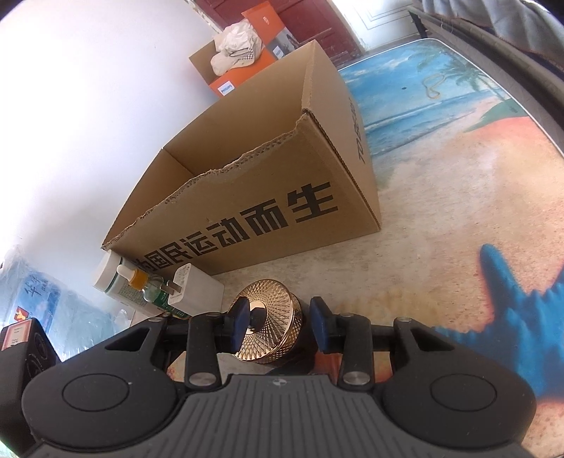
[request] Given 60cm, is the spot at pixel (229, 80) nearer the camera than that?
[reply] no
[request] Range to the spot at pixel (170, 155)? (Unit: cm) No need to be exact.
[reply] about 40cm
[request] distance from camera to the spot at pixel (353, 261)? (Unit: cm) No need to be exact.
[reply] about 19cm
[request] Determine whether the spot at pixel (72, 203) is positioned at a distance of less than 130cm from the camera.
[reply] yes
